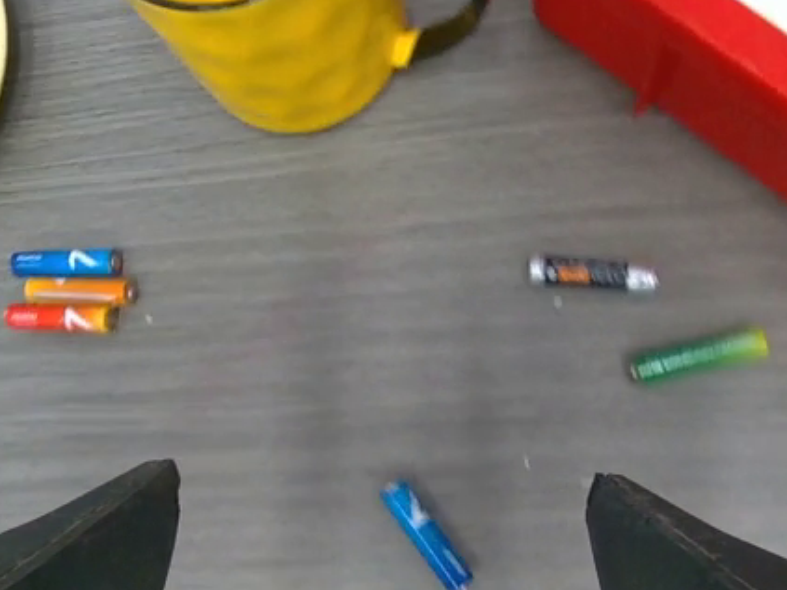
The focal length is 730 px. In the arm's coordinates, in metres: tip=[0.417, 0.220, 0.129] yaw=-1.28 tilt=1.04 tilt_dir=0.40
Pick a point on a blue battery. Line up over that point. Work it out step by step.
Blue battery: pixel (400, 497)
Going straight down, the gripper lands at: (441, 498)
Error right in the image ≈ -0.014 m
Error up in the image ≈ 0.000 m
Image right, in the arm's axes = (cos(yaw), sin(yaw)) = (cos(-1.28), sin(-1.28)) = (0.287, -0.958)
Image up, in the arm's axes = (-sin(yaw), cos(yaw)) = (0.958, 0.287)
Move = error right * image right + error up * image up = -0.014 * (0.287, -0.958) + 0.000 * (0.958, 0.287) = (-0.004, 0.013) m
Target = tip + move = (0.417, 0.220) + (-0.004, 0.013) = (0.413, 0.233) m
Length of the move = sqrt((-0.004)^2 + 0.013^2) = 0.014 m
Lined up already (within 0.02 m)? 0.014 < 0.02, so yes
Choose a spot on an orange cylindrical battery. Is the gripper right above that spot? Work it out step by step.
Orange cylindrical battery: pixel (32, 317)
Going straight down, the gripper lands at: (441, 498)
Error right in the image ≈ -0.154 m
Error up in the image ≈ 0.067 m
Image right, in the arm's axes = (cos(yaw), sin(yaw)) = (cos(-1.28), sin(-1.28)) = (0.287, -0.958)
Image up, in the arm's axes = (-sin(yaw), cos(yaw)) = (0.958, 0.287)
Move = error right * image right + error up * image up = -0.154 * (0.287, -0.958) + 0.067 * (0.958, 0.287) = (0.020, 0.167) m
Target = tip + move = (0.417, 0.220) + (0.020, 0.167) = (0.437, 0.387) m
Length of the move = sqrt(0.020^2 + 0.167^2) = 0.168 m
Lined up (within 0.02 m)? 0.168 >= 0.02, so no
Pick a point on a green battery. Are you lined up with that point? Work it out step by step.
Green battery: pixel (745, 345)
Going straight down, the gripper lands at: (441, 498)
Error right in the image ≈ 0.102 m
Error up in the image ≈ 0.050 m
Image right, in the arm's axes = (cos(yaw), sin(yaw)) = (cos(-1.28), sin(-1.28)) = (0.287, -0.958)
Image up, in the arm's axes = (-sin(yaw), cos(yaw)) = (0.958, 0.287)
Move = error right * image right + error up * image up = 0.102 * (0.287, -0.958) + 0.050 * (0.958, 0.287) = (0.077, -0.083) m
Target = tip + move = (0.417, 0.220) + (0.077, -0.083) = (0.494, 0.137) m
Length of the move = sqrt(0.077^2 + (-0.083)^2) = 0.113 m
Lined up (within 0.02 m)? 0.113 >= 0.02, so no
